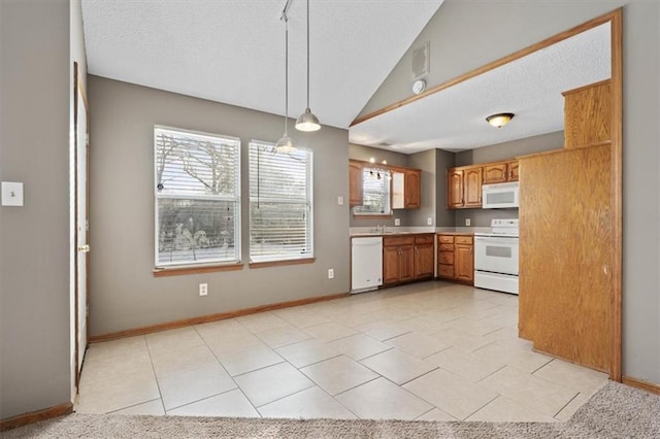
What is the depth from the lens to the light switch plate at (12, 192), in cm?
174.1
